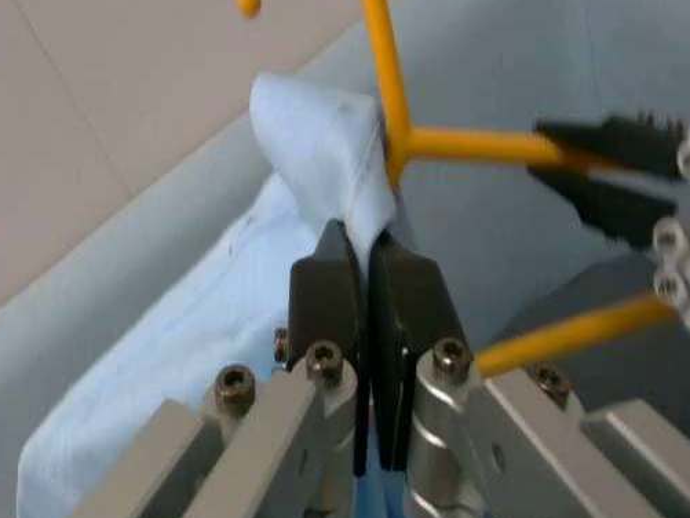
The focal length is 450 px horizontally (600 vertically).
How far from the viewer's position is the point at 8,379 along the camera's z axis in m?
0.461

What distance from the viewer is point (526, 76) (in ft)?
1.821

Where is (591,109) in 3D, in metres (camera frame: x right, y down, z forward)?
(0.306, -0.140, 0.579)

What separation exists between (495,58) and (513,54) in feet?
0.074

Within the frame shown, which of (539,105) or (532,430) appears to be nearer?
(532,430)

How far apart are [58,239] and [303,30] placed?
0.356m

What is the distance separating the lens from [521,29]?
1.763 ft

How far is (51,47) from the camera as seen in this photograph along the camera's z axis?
0.449 m

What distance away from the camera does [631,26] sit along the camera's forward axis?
51.1 cm

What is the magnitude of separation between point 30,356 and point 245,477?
516 mm

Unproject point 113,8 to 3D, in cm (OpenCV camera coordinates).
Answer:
(-24.8, -20.1, 45.8)

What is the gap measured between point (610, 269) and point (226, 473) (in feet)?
2.249

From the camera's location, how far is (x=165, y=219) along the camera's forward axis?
46.9 centimetres

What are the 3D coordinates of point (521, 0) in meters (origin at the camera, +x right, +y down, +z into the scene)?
(0.203, -0.224, 0.529)

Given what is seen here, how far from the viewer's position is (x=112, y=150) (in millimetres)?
504

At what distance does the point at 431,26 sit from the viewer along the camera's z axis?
524 millimetres

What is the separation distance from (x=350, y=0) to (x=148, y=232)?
32.2cm

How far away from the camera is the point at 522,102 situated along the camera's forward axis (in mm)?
564

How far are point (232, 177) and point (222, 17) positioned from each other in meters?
0.143

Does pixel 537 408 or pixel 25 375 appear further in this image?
pixel 25 375
